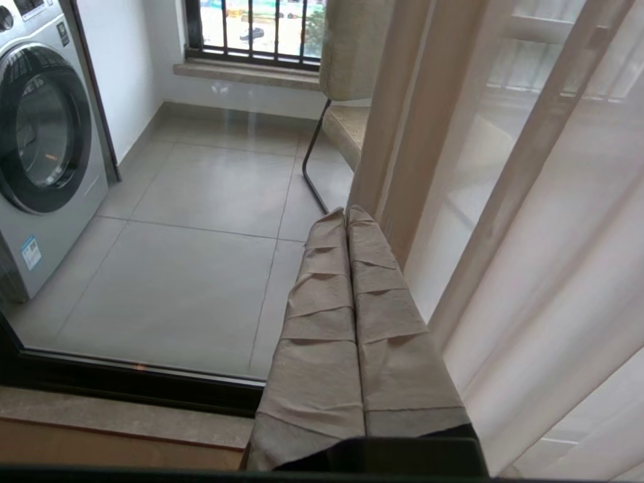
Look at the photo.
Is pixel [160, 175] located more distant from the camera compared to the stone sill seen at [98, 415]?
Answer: yes
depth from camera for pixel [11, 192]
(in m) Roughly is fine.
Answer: 1.1
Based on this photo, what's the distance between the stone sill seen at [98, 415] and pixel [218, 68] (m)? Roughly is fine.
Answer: 1.7
